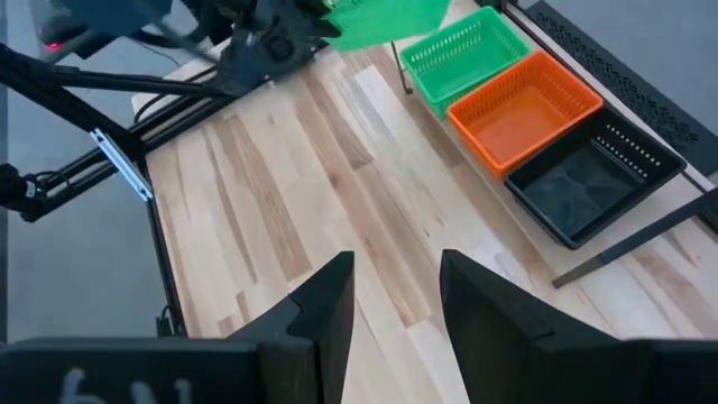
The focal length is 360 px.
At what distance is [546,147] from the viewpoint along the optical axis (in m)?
0.442

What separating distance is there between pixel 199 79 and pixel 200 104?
0.080 metres

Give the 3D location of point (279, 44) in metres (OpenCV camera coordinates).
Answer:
(-0.074, -0.140, 0.315)

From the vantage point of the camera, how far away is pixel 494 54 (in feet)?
1.887

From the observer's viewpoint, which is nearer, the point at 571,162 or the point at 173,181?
the point at 571,162

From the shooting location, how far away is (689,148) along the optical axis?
765mm

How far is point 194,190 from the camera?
0.691 metres

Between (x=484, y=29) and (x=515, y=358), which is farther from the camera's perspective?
(x=484, y=29)

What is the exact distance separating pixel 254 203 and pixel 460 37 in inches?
17.44

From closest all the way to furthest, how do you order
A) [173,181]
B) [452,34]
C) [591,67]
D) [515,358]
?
[515,358]
[452,34]
[173,181]
[591,67]

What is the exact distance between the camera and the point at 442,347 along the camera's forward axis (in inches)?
19.09

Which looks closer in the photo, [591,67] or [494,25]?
[494,25]

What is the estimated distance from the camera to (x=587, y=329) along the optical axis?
0.198 ft

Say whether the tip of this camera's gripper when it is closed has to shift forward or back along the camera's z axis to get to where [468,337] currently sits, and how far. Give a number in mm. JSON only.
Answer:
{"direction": "back", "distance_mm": 26}

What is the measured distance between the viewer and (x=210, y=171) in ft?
2.293

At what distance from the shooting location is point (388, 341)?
50.4cm

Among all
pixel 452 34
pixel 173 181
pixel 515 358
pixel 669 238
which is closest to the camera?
pixel 515 358

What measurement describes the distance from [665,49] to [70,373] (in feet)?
6.760

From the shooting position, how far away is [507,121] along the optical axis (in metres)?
0.515

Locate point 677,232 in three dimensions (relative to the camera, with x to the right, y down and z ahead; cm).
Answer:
(40.7, 3.8, 46.1)

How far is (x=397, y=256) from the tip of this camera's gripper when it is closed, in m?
0.442

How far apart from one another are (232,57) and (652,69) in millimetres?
1820

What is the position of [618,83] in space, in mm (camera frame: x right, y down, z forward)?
(623, -293, 868)

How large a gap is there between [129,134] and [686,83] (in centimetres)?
193.0

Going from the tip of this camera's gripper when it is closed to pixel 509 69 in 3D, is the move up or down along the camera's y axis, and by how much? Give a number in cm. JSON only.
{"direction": "up", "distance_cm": 19.9}

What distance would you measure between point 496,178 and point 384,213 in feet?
0.606

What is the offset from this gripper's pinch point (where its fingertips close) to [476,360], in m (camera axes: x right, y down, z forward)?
(0.014, 0.016, -0.030)
